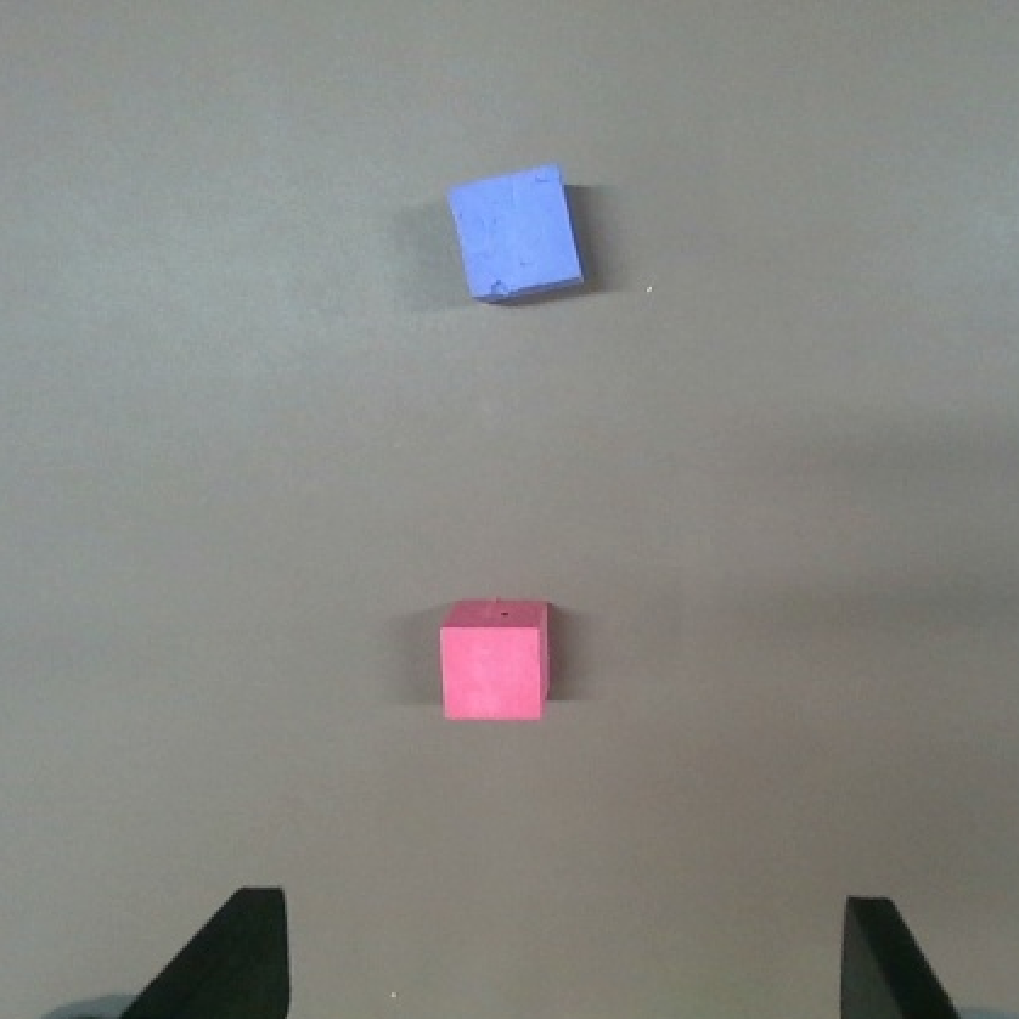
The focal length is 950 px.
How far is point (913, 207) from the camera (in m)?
0.560
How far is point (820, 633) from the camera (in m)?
0.627
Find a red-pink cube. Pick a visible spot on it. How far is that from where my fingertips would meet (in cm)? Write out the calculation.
Where the fingertips would meet: pixel (566, 950), depth ≈ 16.4 cm
Red-pink cube: pixel (494, 660), depth ≈ 57.0 cm
Ahead = object depth - fingertip depth = 57.0 - 16.4 = 40.6 cm
Right of the fingertips ≈ -6.8 cm
Down from the fingertips ≈ -2.2 cm
Straight-line distance = sqrt(ahead^2 + right^2 + down^2) = sqrt(40.6^2 + (-6.8)^2 + (-2.2)^2) = 41.2 cm
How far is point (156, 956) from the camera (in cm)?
68.7
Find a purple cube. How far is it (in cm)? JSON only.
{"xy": [514, 234], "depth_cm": 50.8}
